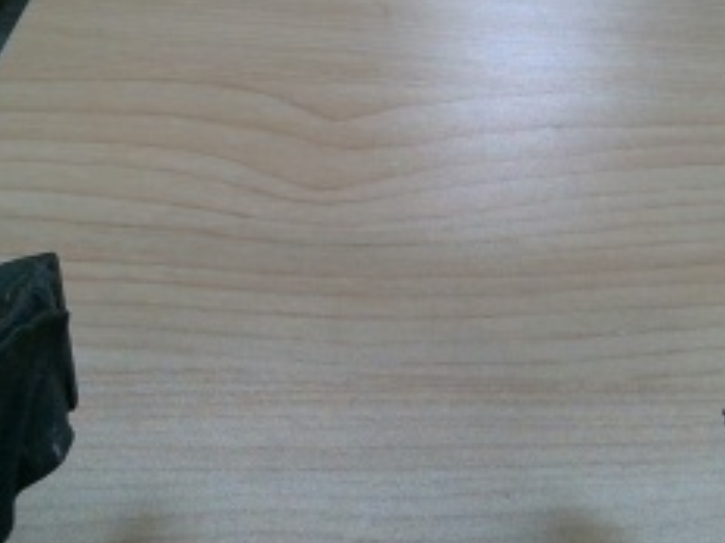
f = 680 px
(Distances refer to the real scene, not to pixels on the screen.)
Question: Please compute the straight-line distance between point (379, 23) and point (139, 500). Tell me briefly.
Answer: About 149 millimetres, straight-line.

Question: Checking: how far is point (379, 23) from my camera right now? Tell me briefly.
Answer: About 200 millimetres from the camera.

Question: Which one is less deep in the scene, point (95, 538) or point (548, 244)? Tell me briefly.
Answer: Pretty sure it's point (95, 538).

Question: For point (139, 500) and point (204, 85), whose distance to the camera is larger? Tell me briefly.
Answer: point (204, 85)

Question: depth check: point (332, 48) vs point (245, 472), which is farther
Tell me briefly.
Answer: I'd go with point (332, 48).

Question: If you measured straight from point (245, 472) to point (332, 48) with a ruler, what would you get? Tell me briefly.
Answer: That's roughly 125 millimetres.

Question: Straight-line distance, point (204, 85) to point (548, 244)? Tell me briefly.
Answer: Estimated: 96 millimetres.

